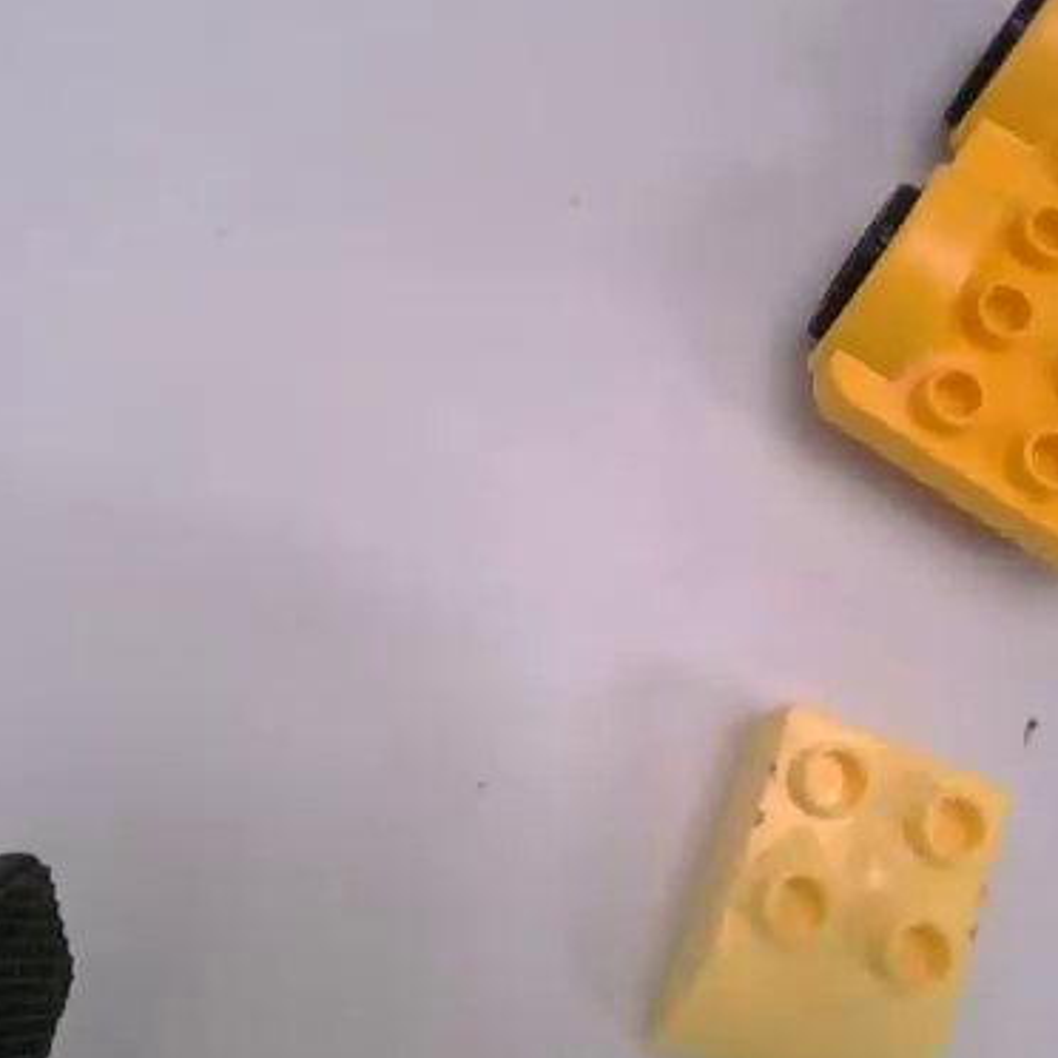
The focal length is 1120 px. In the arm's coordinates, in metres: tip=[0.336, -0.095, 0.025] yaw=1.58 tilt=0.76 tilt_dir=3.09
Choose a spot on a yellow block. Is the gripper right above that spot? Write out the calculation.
Yellow block: pixel (826, 951)
Going straight down, the gripper lands at: (574, 890)
Error right in the image ≈ 0.030 m
Error up in the image ≈ -0.007 m
Image right, in the arm's axes = (cos(yaw), sin(yaw)) = (cos(1.58), sin(1.58)) = (-0.009, 1.000)
Image up, in the arm's axes = (-sin(yaw), cos(yaw)) = (-1.000, -0.009)
Move = error right × image right + error up × image up = 0.030 × (-0.009, 1.000) + (-0.007) × (-1.000, -0.009) = (0.007, 0.030) m
Goal = tip + move = (0.336, -0.095) + (0.007, 0.030) = (0.343, -0.065) m
Length of the move = √(0.007² + 0.030²) = 0.031 m
Lined up (within 0.02 m)? 0.031 ≥ 0.02, so no
